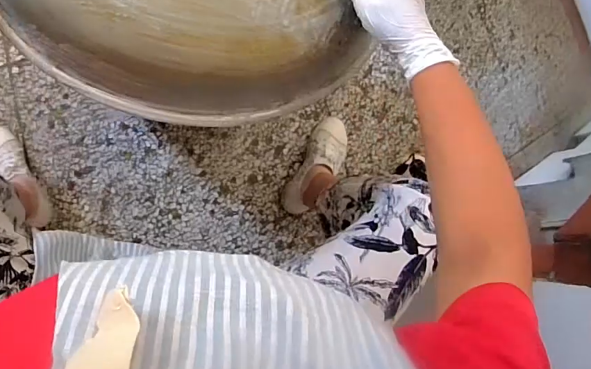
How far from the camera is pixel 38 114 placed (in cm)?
75.8

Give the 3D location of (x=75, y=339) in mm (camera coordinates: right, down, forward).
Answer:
(-109, 88, 198)

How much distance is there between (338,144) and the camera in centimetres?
95.5

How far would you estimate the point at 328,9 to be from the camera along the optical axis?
1.308 feet

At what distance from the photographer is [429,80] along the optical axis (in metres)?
0.366

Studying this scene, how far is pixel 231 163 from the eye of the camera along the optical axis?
0.904 metres

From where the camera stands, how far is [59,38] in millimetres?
309

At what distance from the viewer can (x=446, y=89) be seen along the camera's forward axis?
1.167ft

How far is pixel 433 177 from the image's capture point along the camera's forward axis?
0.373 m

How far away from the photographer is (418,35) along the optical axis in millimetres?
362
